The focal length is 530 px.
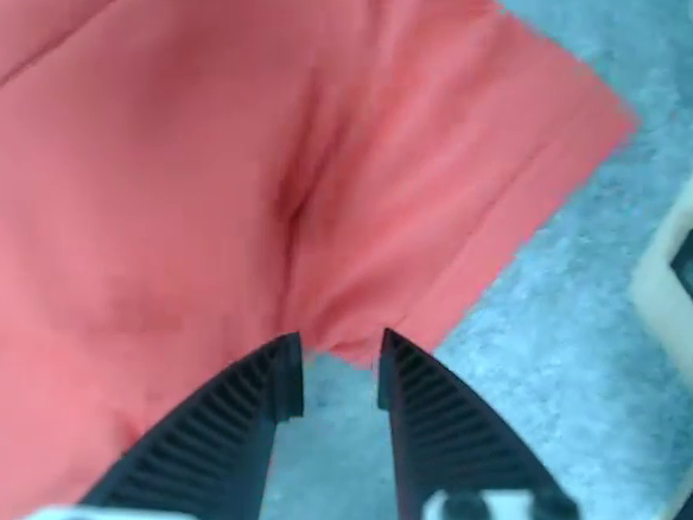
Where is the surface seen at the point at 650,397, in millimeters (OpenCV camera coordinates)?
(104, 47, 187)

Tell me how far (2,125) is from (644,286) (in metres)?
0.211

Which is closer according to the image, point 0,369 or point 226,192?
point 226,192

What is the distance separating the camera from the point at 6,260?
176 millimetres

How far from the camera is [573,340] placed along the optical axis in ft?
0.599

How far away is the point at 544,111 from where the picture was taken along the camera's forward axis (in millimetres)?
161

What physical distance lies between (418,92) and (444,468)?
0.111m

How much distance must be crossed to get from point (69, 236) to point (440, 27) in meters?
0.132

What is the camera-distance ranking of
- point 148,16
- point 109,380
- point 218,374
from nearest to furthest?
point 218,374 < point 148,16 < point 109,380

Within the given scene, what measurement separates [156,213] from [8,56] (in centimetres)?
6.4

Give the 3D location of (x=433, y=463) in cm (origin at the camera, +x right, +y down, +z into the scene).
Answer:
(1.4, 3.3, 8.8)

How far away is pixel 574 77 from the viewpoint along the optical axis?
0.160 m

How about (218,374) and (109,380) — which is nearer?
(218,374)

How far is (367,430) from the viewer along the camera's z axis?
0.632 feet

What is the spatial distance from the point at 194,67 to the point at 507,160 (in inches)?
3.85

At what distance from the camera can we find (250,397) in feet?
0.353

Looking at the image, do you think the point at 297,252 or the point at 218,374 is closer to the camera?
the point at 218,374

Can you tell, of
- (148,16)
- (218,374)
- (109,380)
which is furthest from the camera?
(109,380)

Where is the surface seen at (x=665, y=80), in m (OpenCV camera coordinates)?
(0.095, -0.054, 0.162)

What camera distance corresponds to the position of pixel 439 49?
0.513 ft

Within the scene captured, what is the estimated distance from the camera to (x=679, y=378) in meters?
0.185

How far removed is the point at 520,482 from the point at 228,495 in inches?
1.76

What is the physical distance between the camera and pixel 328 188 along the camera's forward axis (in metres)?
0.161
